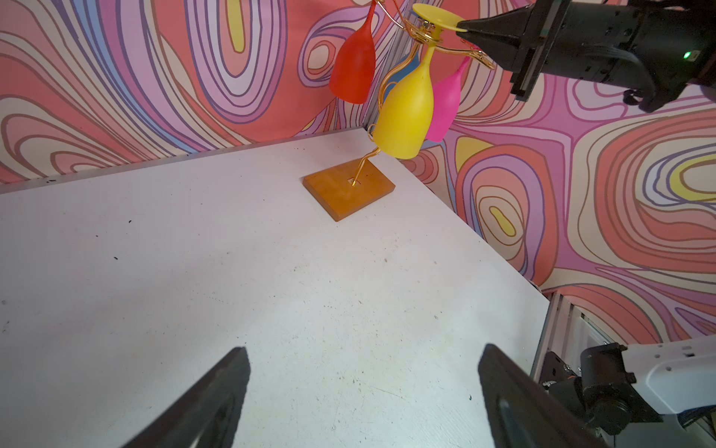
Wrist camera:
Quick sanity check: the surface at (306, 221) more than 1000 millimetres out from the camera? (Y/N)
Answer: N
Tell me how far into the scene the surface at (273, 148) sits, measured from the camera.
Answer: 607 millimetres
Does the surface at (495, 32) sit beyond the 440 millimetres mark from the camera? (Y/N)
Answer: N
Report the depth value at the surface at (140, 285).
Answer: 333 millimetres
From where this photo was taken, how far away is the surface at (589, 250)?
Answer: 583 millimetres
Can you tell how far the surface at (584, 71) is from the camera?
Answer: 243 millimetres
